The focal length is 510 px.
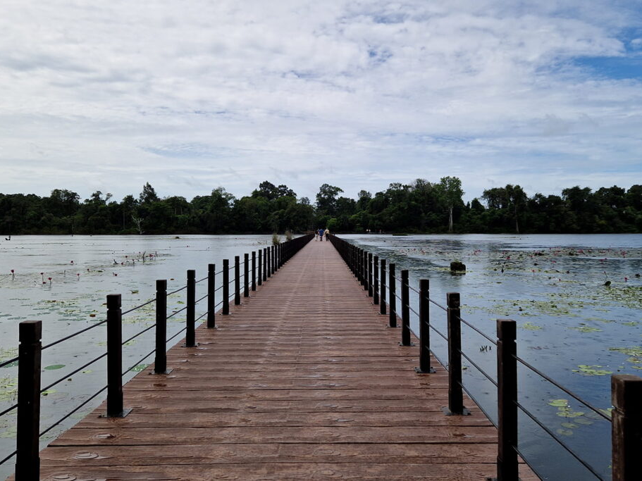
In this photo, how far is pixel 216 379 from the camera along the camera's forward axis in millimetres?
5073

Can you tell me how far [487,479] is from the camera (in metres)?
3.00

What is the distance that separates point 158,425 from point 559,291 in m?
15.7

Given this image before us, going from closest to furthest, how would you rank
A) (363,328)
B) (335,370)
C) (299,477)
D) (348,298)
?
(299,477)
(335,370)
(363,328)
(348,298)

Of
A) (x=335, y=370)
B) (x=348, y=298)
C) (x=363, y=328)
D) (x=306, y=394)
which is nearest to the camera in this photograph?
(x=306, y=394)

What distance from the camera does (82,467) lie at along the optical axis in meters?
3.17

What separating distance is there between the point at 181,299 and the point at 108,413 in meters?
11.1

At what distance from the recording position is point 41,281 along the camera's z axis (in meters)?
20.2

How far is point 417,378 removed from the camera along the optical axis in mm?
5064

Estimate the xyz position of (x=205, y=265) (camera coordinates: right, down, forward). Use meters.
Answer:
(-6.80, 1.50, 30.34)

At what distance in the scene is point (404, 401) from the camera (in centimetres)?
438

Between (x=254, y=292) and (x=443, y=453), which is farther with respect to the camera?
(x=254, y=292)

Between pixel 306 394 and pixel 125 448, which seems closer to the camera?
pixel 125 448

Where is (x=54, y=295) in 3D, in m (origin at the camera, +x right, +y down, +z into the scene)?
(-8.38, 1.73, 16.26)

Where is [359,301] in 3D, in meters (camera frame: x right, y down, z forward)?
(0.80, 1.28, 10.87)

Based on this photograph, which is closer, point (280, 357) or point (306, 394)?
point (306, 394)

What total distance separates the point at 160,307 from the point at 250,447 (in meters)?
2.16

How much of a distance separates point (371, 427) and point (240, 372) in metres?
1.99

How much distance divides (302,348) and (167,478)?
11.7ft

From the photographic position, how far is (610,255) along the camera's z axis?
121 feet

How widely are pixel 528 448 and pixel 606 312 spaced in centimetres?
898

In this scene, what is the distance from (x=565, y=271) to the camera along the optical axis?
78.4 feet

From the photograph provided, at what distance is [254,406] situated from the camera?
426 cm
